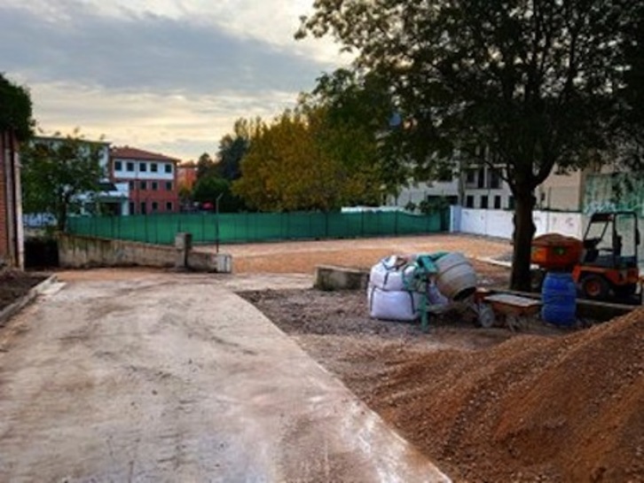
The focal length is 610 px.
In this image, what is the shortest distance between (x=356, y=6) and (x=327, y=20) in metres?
0.91

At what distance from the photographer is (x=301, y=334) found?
9.57m

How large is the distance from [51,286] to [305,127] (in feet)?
93.6

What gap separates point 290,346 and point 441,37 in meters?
7.55

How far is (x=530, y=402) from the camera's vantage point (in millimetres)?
5012

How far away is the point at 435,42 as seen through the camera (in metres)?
12.7

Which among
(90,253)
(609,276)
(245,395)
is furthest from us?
(90,253)

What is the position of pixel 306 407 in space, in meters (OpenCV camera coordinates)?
(-0.15, 1.65, 6.06)

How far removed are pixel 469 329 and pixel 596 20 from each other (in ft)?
22.9

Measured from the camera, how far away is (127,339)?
9.01 m

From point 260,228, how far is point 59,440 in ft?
97.5

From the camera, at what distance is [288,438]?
5.29 meters

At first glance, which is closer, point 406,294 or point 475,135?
point 406,294

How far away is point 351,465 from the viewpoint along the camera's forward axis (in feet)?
15.5

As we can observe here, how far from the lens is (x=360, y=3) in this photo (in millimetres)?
13836

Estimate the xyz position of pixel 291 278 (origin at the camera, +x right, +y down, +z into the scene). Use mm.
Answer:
(-929, 1130, 18453)

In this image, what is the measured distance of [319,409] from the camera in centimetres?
598

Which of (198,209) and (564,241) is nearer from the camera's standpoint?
(564,241)

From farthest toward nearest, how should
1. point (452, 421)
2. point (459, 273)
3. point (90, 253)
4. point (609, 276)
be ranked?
point (90, 253), point (609, 276), point (459, 273), point (452, 421)

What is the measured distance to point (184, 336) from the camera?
367 inches

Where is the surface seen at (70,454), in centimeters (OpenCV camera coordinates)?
(-203, 172, 491)

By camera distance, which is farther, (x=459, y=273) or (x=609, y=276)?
(x=609, y=276)

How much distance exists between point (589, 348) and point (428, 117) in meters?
9.11
